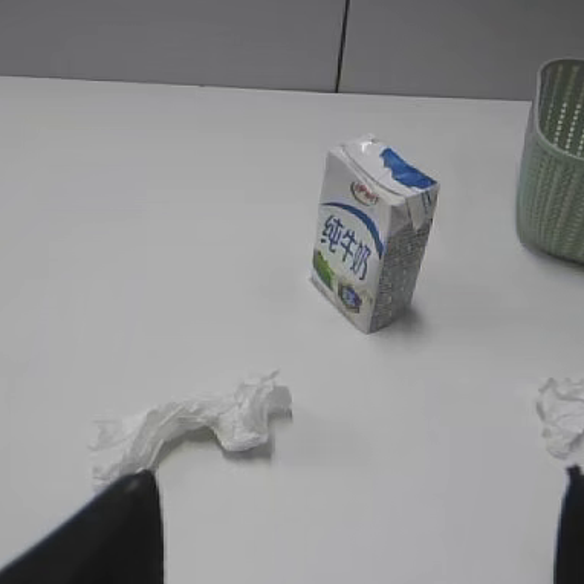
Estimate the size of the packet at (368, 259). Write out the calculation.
True size ≈ 11.3 cm
Edge pixels: (357, 328), (387, 146)
Apparent size = √((387 − 357)² + (328 − 146)²) = 184 px
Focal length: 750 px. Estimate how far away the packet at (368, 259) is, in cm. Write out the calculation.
Depth = focal length × true size ÷ apparent size = 750 × 11.3 ÷ 184 = 46.1 cm
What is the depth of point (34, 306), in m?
0.463
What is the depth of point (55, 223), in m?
0.519
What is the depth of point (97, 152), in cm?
58.5
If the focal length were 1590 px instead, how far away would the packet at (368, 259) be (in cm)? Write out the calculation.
Depth = focal length × true size ÷ apparent size = 1590 × 11.3 ÷ 184 = 97.6 cm
